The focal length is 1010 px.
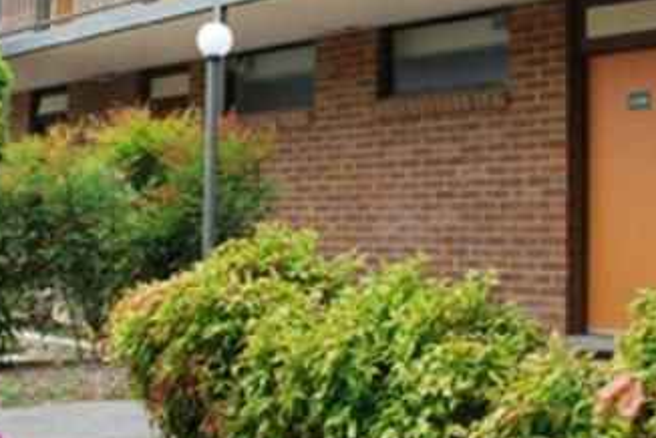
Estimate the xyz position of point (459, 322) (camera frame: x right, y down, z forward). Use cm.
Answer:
(51, 40, 399)

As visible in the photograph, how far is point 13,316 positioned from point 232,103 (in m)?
3.86

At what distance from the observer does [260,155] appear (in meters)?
7.84

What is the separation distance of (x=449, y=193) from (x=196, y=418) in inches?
168

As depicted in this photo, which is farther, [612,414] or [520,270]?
[520,270]

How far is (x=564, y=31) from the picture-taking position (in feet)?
25.8

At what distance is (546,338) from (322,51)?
630 centimetres

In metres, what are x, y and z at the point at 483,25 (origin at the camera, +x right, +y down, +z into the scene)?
(1.33, -1.66, 8.57)

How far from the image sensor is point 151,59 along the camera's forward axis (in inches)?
456

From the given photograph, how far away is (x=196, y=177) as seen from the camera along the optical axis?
7.75 m

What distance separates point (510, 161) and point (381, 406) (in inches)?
190

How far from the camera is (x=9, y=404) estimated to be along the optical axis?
6672mm

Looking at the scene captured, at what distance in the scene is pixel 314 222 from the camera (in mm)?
9859

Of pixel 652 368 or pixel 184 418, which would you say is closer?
pixel 652 368

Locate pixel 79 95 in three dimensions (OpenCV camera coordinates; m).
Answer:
(-3.33, -1.66, 13.31)

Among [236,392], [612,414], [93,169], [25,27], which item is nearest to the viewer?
[612,414]

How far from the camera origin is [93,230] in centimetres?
796

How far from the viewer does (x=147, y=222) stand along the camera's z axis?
772cm

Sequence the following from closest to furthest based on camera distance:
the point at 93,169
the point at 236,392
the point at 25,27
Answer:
the point at 236,392 < the point at 93,169 < the point at 25,27

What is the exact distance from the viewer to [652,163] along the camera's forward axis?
294 inches

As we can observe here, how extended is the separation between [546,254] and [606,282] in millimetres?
492

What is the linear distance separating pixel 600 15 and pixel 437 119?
1665 mm

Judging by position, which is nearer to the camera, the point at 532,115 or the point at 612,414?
the point at 612,414
